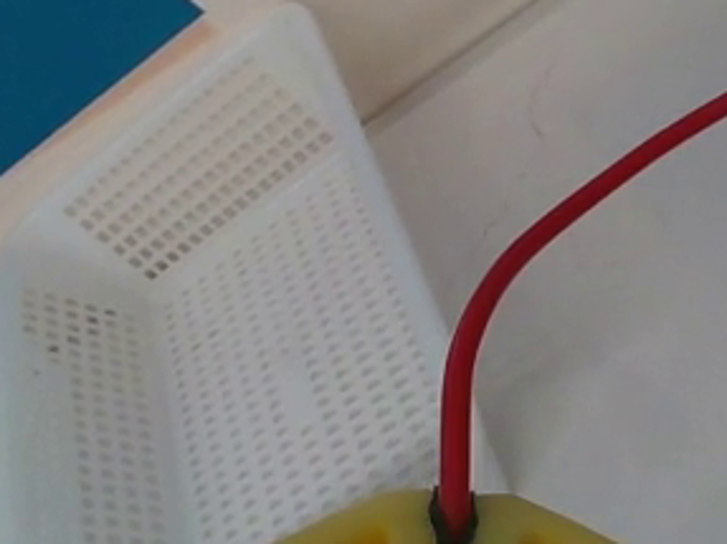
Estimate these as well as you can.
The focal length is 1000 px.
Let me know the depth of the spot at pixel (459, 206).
The spot at pixel (459, 206) appears at a camera distance of 57.3 cm.
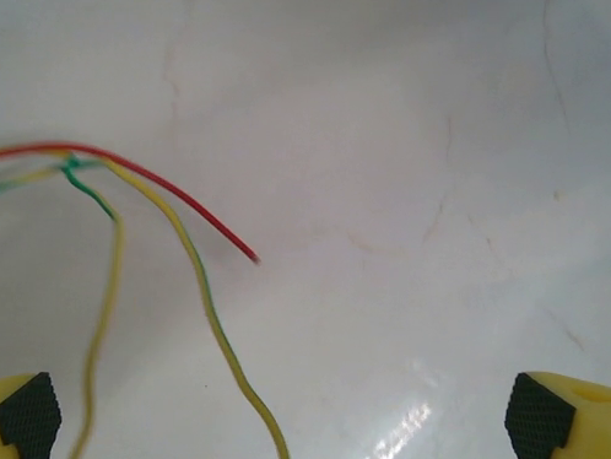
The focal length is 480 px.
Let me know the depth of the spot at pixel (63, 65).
The spot at pixel (63, 65) appears at a camera distance of 20.8 cm.
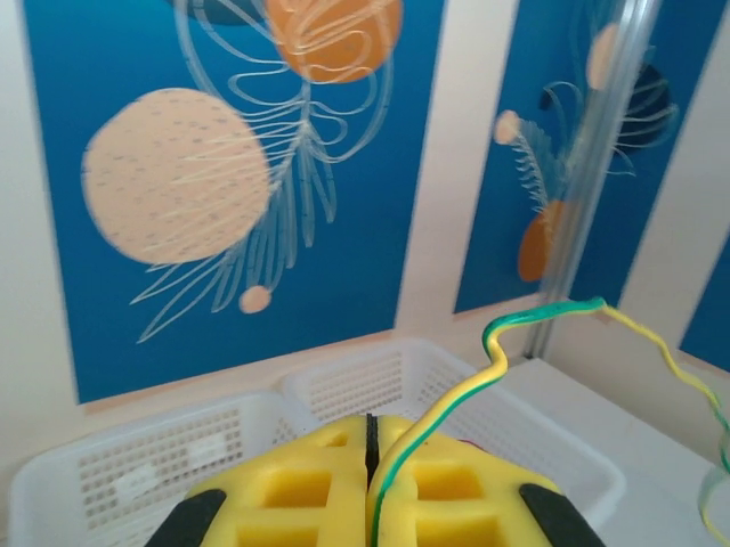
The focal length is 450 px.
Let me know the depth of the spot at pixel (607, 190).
The spot at pixel (607, 190) appears at a camera distance of 80.7 cm.
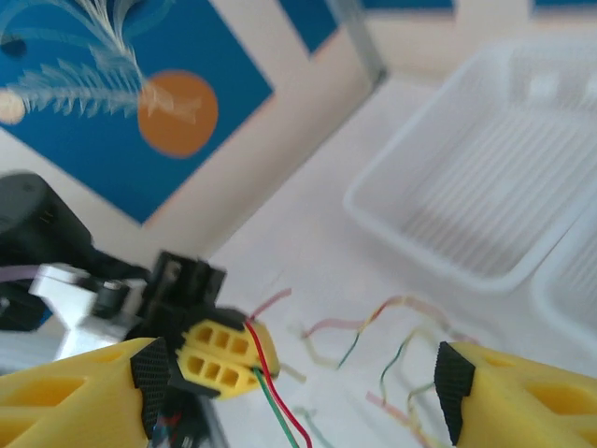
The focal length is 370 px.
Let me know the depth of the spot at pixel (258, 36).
The spot at pixel (258, 36) appears at a camera distance of 73.4 cm.
